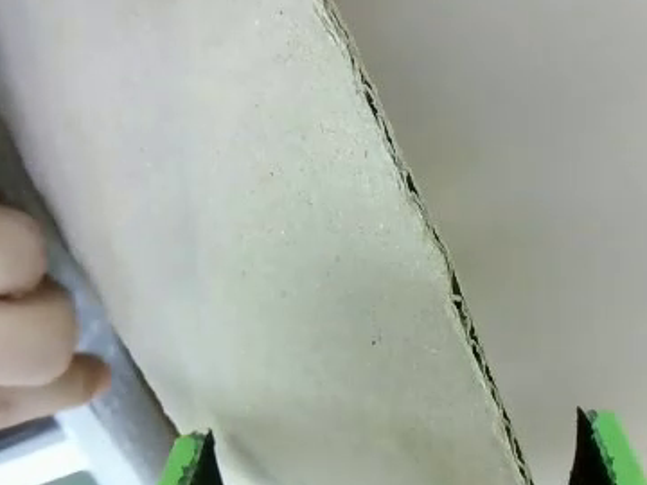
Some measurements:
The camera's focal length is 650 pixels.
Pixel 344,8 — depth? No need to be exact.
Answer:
24 cm.
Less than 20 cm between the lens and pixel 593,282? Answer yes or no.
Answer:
No.
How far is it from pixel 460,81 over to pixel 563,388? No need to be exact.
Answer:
15 cm.
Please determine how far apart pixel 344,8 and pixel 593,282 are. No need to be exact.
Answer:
15 cm.
